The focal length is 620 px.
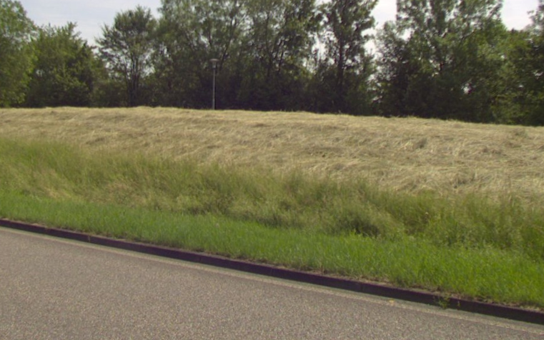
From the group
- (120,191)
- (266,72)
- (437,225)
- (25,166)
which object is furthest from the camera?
(266,72)

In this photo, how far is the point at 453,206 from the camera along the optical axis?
8.96 m

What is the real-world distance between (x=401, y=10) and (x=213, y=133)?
27718 mm

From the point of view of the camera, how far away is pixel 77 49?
6415 centimetres

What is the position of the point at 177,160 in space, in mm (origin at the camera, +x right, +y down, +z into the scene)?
(-1923, -187, 12433)

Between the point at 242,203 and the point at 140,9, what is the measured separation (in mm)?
48745

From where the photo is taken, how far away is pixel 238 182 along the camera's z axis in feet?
36.5

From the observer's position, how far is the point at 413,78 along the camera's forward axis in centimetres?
4078

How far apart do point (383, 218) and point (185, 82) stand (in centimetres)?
4527

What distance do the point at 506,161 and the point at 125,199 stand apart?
692 cm

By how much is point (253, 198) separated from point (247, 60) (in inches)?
1338

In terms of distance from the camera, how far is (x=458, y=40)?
4203cm

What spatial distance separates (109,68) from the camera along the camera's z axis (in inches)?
2144

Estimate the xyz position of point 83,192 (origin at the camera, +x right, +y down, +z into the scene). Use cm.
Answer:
(-395, 48, 1278)

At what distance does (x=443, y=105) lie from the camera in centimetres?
3872

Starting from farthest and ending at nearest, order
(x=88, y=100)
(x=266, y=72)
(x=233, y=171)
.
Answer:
(x=88, y=100)
(x=266, y=72)
(x=233, y=171)

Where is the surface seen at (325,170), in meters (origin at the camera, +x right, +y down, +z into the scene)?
(1.01, -0.01, 12.31)

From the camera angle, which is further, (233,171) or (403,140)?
(403,140)

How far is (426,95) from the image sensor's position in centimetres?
4136

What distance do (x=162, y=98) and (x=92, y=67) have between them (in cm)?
1435

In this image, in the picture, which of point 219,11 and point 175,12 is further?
point 219,11

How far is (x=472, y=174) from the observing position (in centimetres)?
1092

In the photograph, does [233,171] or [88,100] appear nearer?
[233,171]
